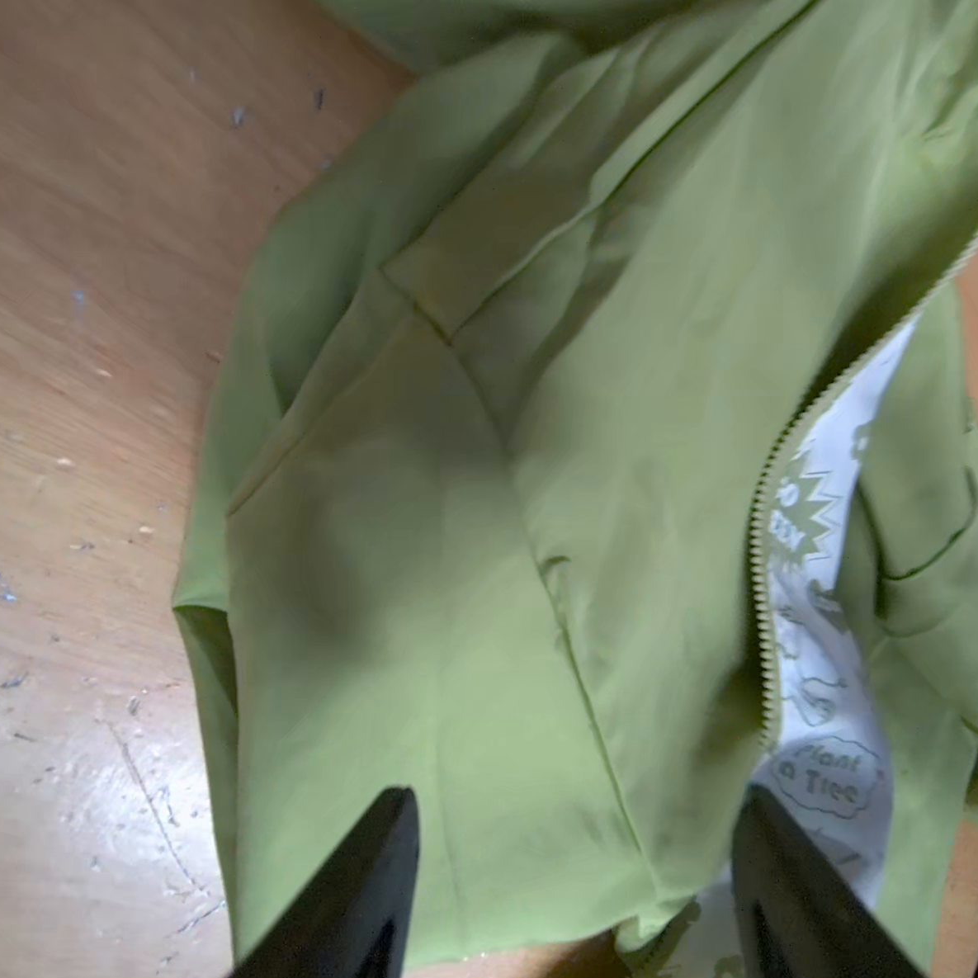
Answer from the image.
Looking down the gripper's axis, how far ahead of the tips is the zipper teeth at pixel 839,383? Around 0.142 metres to go.
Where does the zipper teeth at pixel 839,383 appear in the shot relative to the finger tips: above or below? The zipper teeth at pixel 839,383 appears above the finger tips in the shot.
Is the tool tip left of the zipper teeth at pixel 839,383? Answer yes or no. Yes.
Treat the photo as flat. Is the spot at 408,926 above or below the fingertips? In the photo, the spot at 408,926 is below the fingertips.
